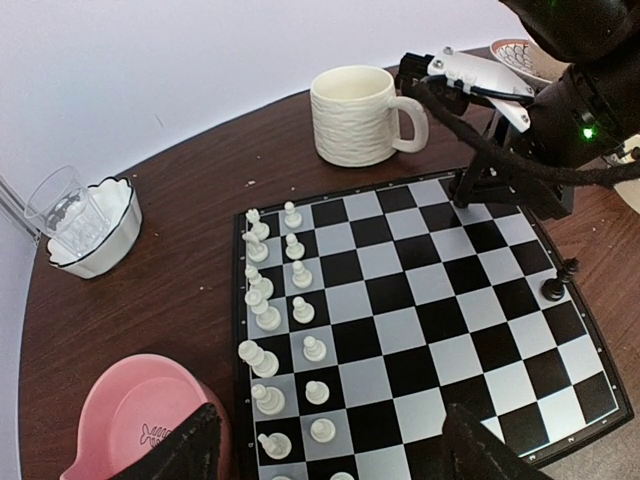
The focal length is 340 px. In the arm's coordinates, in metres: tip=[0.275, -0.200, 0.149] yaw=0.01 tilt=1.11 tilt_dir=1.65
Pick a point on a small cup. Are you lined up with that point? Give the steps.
Small cup: at (356, 105)
Where the gripper would land if lowered vertically: (357, 452)
Gap right in the image ≈ 0.017 m
Gap up in the image ≈ 0.283 m
Image right, in the arm's axes = (cos(yaw), sin(yaw)) = (cos(0.01), sin(0.01)) = (1.000, 0.010)
Image up, in the arm's axes = (-sin(yaw), cos(yaw)) = (-0.010, 1.000)
Move = gap right × image right + gap up × image up = 0.017 × (1.000, 0.010) + 0.283 × (-0.010, 1.000) = (0.014, 0.283) m
New position = tip + move = (0.275, -0.200) + (0.014, 0.283) = (0.289, 0.083) m
Length of the move = √(0.014² + 0.283²) = 0.283 m
Lined up (within 0.02 m)? 0.283 ≥ 0.02, so no
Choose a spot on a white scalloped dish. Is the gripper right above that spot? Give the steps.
White scalloped dish: at (116, 199)
Where the gripper would land if lowered vertically: (357, 452)
Gap right in the image ≈ -0.294 m
Gap up in the image ≈ 0.265 m
Image right, in the arm's axes = (cos(yaw), sin(yaw)) = (cos(0.01), sin(0.01)) = (1.000, 0.010)
Image up, in the arm's axes = (-sin(yaw), cos(yaw)) = (-0.010, 1.000)
Move = gap right × image right + gap up × image up = -0.294 × (1.000, 0.010) + 0.265 × (-0.010, 1.000) = (-0.297, 0.262) m
New position = tip + move = (0.275, -0.200) + (-0.297, 0.262) = (-0.022, 0.062) m
Length of the move = √((-0.297)² + 0.262²) = 0.396 m
Lined up (within 0.02 m)? 0.396 ≥ 0.02, so no
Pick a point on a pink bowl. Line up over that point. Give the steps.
Pink bowl: at (145, 395)
Where the gripper would land if lowered vertically: (357, 452)
Gap right in the image ≈ -0.171 m
Gap up in the image ≈ 0.033 m
Image right, in the arm's axes = (cos(yaw), sin(yaw)) = (cos(0.01), sin(0.01)) = (1.000, 0.010)
Image up, in the arm's axes = (-sin(yaw), cos(yaw)) = (-0.010, 1.000)
Move = gap right × image right + gap up × image up = -0.171 × (1.000, 0.010) + 0.033 × (-0.010, 1.000) = (-0.171, 0.031) m
New position = tip + move = (0.275, -0.200) + (-0.171, 0.031) = (0.104, -0.169) m
Length of the move = √((-0.171)² + 0.031²) = 0.174 m
Lined up to begin with (within 0.02 m)? 0.174 ≥ 0.02, so no
